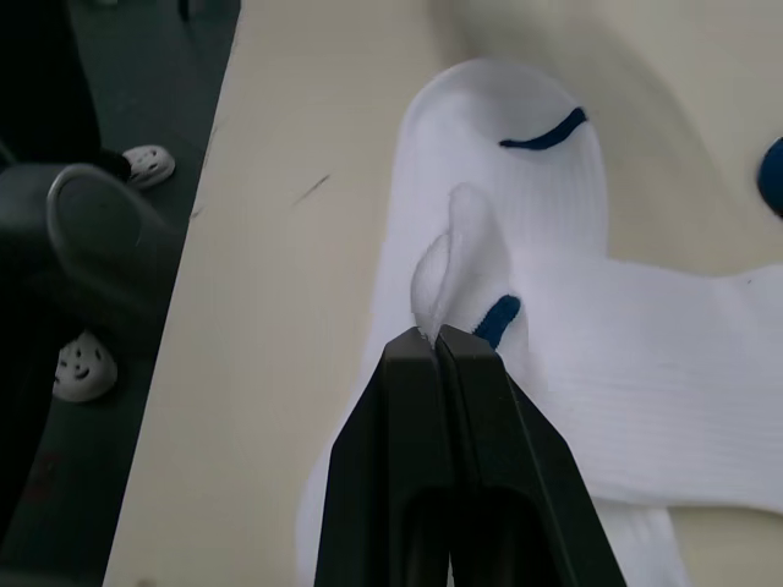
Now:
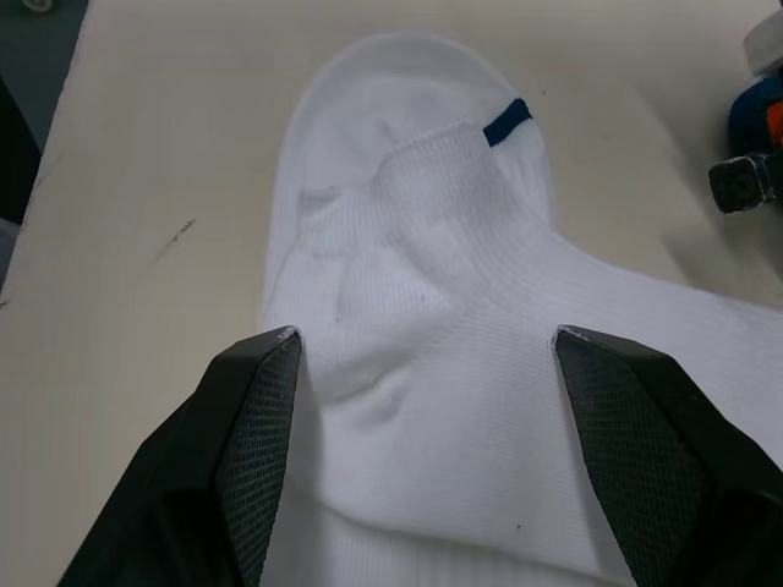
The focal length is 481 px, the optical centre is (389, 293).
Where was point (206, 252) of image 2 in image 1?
[343, 197]
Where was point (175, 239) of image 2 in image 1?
[318, 186]
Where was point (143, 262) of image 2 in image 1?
[295, 199]
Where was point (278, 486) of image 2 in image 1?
on the gripper
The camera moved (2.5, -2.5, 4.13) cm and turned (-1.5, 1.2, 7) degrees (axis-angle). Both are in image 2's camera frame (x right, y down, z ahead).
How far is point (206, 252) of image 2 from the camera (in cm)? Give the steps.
Match in image 1: (343, 197)
Lens distortion: small
With the camera's turn undone = (343, 197) rotated by (1.5, -1.2, -7) degrees = (320, 191)
Disparity in x = 320 - 206 = 114 px
Pixels from centre = 320 - 389 = -69 px
Depth = (focal length · move right - pixels from centre · move ahead) / disparity = (481 · 2.5 - (-69) · 4.13) / 114 = (1202.5 - (-284.97)) / 114 = 1487.47 / 114 = 13.0 cm
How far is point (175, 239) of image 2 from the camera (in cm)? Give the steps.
Match in image 1: (318, 186)
Lens distortion: small
With the camera's turn undone = (318, 186) rotated by (1.5, -1.2, -7) degrees = (294, 183)
Disparity in x = 294 - 175 = 119 px
Pixels from centre = 294 - 389 = -95 px
Depth = (focal length · move right - pixels from centre · move ahead) / disparity = (481 · 2.5 - (-95) · 4.13) / 119 = (1202.5 - (-392.35)) / 119 = 1594.85 / 119 = 13.4 cm
